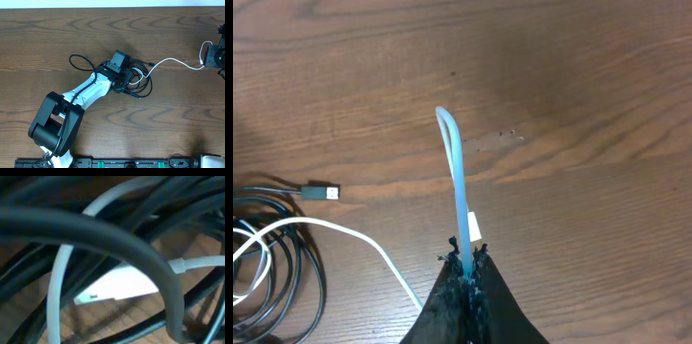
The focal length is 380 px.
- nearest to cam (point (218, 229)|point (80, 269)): point (80, 269)
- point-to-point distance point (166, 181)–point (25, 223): 4.2 cm
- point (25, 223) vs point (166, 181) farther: point (166, 181)
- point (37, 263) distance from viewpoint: 9.2 cm
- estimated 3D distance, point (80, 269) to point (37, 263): 1.1 cm
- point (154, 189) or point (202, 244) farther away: point (202, 244)
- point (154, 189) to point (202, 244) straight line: 5.0 cm
